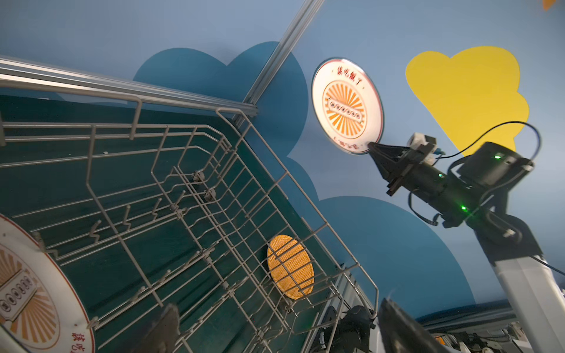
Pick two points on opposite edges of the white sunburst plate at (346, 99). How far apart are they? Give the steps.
Actual size ~ 13.8 cm
Edge pixels: (319, 121), (376, 90)
Size in pixels = sqrt((376 - 319)**2 + (121 - 90)**2) = 65 px
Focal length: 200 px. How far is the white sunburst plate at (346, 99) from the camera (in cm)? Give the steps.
Depth = focal length * actual size / size in pixels = 200 * 13.8 / 65 = 42.5 cm
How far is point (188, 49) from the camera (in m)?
0.497
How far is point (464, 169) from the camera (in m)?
0.342
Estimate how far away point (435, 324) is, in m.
0.662
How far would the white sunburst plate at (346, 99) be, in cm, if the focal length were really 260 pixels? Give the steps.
Depth = focal length * actual size / size in pixels = 260 * 13.8 / 65 = 55.2 cm
